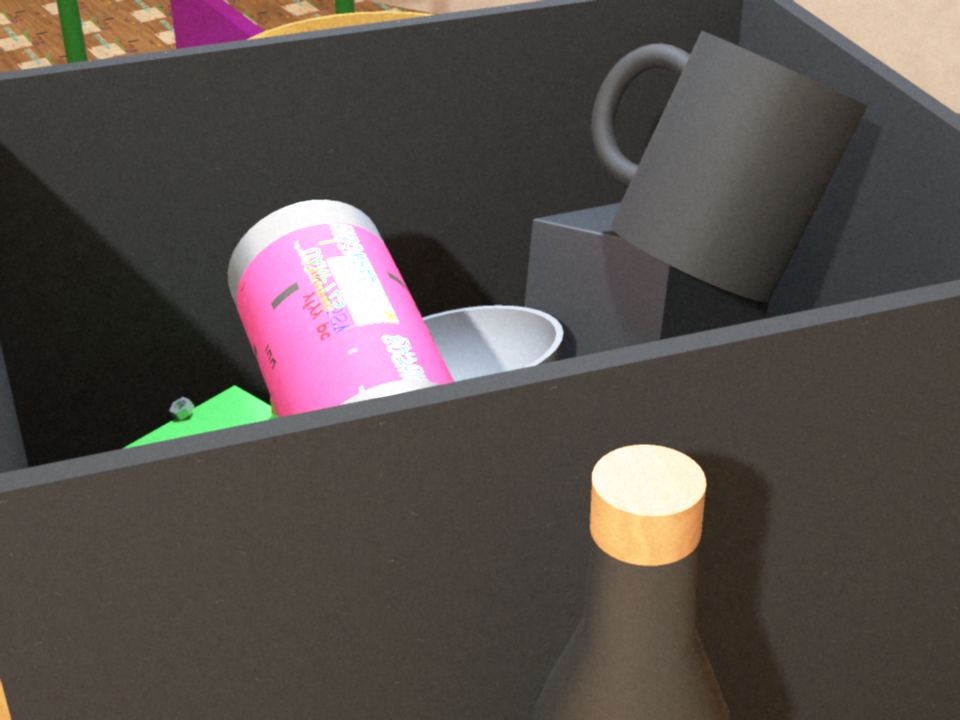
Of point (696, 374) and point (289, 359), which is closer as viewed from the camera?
point (696, 374)

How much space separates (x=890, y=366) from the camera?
1.632 feet

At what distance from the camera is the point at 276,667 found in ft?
1.570

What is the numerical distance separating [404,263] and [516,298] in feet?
0.230

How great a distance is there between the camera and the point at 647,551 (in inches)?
15.29

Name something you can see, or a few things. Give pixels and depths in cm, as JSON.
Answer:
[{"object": "nut", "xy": [181, 408], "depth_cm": 70.9}]

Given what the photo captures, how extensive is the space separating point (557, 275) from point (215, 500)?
0.274m

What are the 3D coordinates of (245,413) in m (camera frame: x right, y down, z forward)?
(-0.113, 0.026, 0.716)

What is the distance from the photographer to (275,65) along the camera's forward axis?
681 millimetres

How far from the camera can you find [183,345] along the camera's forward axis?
0.744m

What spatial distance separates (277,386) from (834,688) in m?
0.248

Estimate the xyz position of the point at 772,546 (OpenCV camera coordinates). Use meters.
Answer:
(0.104, 0.066, 0.526)

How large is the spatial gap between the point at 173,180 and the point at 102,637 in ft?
0.982

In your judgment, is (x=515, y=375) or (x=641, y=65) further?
(x=641, y=65)

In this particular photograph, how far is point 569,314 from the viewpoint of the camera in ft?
2.203

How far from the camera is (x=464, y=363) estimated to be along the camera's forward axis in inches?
27.24

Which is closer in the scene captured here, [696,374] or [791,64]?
[696,374]

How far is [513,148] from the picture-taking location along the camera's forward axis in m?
0.746
